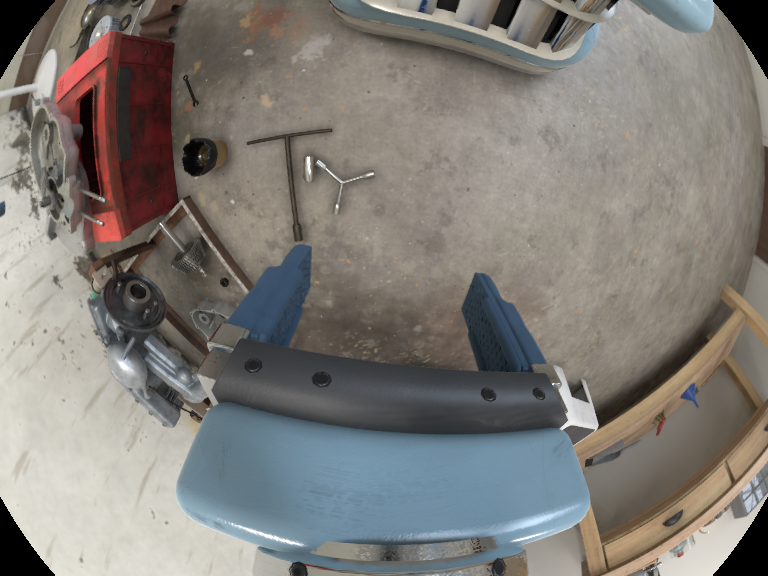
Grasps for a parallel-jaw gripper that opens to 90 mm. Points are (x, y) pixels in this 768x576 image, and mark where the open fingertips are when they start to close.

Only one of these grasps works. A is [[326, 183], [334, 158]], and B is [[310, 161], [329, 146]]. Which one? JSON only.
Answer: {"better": "A", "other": "finger_hits_object"}

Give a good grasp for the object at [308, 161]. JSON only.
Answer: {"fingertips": [[329, 184], [349, 170]]}

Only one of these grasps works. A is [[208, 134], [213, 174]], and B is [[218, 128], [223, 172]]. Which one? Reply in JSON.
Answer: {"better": "A", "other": "slips"}

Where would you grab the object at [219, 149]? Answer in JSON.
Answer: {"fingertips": [[209, 133], [213, 174]]}

